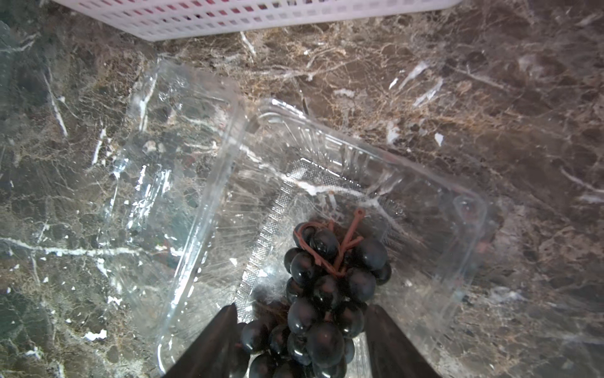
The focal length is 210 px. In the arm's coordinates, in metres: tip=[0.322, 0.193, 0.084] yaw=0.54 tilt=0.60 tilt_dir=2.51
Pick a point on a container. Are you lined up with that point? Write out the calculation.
Container: pixel (305, 172)
Spot straight below the gripper: (313, 292)
Gap right in the image ≈ -0.015 m
Gap up in the image ≈ 0.073 m
Image right, in the arm's axes = (cos(yaw), sin(yaw)) = (cos(0.54), sin(0.54)) = (0.858, 0.514)
Image up, in the arm's axes = (-sin(yaw), cos(yaw)) = (-0.514, 0.858)
Move = gap right * image right + gap up * image up = -0.015 * (0.858, 0.514) + 0.073 * (-0.514, 0.858) = (-0.050, 0.055) m
Goal = tip + move = (0.322, 0.193) + (-0.050, 0.055) = (0.272, 0.248) m
Length of the move = sqrt((-0.050)^2 + 0.055^2) = 0.074 m
Lined up (within 0.02 m)? 0.074 >= 0.02, so no
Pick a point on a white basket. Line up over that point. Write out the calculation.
White basket: pixel (158, 20)
Spot straight below the gripper: (313, 292)
Gap right in the image ≈ -0.125 m
Gap up in the image ≈ 0.184 m
Image right, in the arm's axes = (cos(yaw), sin(yaw)) = (cos(0.54), sin(0.54)) = (0.858, 0.514)
Image up, in the arm's axes = (-sin(yaw), cos(yaw)) = (-0.514, 0.858)
Move = gap right * image right + gap up * image up = -0.125 * (0.858, 0.514) + 0.184 * (-0.514, 0.858) = (-0.202, 0.094) m
Goal = tip + move = (0.322, 0.193) + (-0.202, 0.094) = (0.120, 0.287) m
Length of the move = sqrt((-0.202)^2 + 0.094^2) = 0.223 m
Lined up before moving (within 0.02 m)? 0.223 >= 0.02, so no
